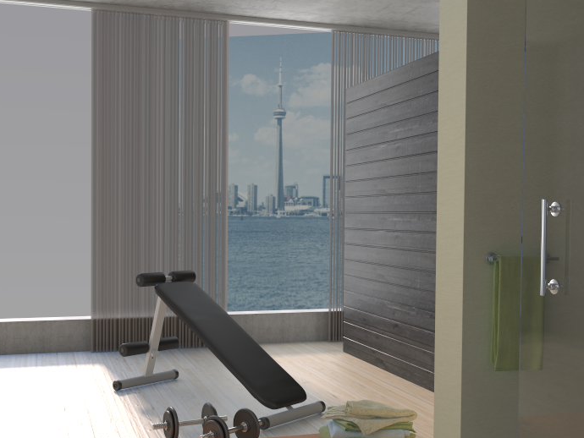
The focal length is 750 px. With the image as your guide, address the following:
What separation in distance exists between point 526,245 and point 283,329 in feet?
13.9

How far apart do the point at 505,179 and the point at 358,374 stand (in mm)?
2729

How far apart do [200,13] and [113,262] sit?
215 centimetres

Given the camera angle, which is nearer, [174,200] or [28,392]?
[28,392]

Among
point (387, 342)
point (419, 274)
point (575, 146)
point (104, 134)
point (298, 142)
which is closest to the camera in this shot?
point (575, 146)

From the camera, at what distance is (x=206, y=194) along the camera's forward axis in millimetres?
6268

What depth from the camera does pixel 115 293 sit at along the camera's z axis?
598 centimetres

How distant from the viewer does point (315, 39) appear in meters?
35.7

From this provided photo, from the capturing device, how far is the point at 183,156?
6.16 m

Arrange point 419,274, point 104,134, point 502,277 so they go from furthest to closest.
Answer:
point 104,134 > point 419,274 > point 502,277

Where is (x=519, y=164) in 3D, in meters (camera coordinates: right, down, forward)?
(0.86, -0.21, 2.87)

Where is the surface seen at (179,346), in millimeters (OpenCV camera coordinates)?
(-926, 1052, 6151)

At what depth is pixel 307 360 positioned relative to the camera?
5.73 meters

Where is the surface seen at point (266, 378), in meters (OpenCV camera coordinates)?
(-0.14, 0.88, 4.12)

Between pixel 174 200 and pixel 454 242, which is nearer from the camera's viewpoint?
pixel 454 242

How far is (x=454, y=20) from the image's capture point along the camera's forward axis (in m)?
2.87

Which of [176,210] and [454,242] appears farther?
[176,210]

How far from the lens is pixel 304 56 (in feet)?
118

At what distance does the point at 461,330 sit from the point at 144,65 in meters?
4.08

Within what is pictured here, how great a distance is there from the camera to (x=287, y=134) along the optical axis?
36025 mm

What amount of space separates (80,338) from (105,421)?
214cm

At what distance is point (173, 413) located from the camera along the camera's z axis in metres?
3.57

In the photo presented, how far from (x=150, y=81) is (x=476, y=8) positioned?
3.76 metres
